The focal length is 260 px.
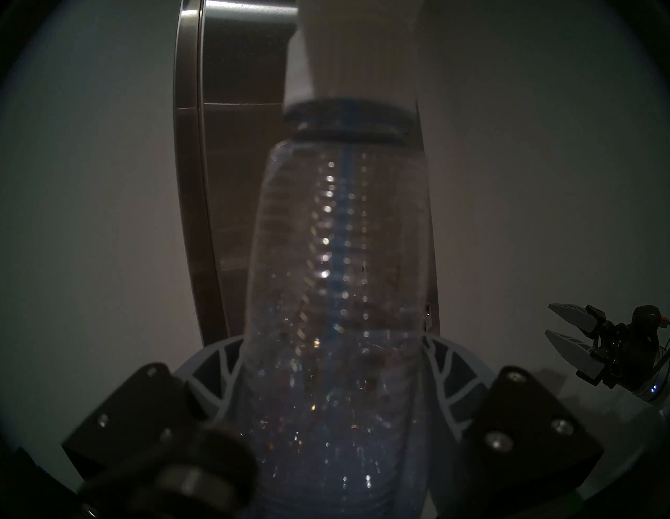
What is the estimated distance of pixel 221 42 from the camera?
0.201 metres

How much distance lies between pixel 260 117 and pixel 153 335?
23.0 centimetres

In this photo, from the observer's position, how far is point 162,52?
0.701ft

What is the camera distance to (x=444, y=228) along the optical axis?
0.501 meters

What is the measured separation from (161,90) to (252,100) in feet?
0.327

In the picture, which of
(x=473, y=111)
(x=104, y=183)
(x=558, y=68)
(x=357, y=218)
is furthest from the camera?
(x=473, y=111)

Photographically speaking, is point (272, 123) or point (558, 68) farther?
point (558, 68)

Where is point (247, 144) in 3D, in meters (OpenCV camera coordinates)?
(-0.079, -0.103, 0.221)

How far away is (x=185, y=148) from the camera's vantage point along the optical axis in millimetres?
209

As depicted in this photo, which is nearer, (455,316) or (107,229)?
(107,229)

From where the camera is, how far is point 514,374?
68mm

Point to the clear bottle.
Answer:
(337, 253)

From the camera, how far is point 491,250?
57.1 centimetres

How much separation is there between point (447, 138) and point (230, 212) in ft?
1.617

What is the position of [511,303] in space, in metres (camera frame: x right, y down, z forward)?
(0.405, 0.102, 0.552)

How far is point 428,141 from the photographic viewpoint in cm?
47.2

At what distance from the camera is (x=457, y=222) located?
1.740 ft

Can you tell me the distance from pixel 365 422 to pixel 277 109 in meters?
0.261
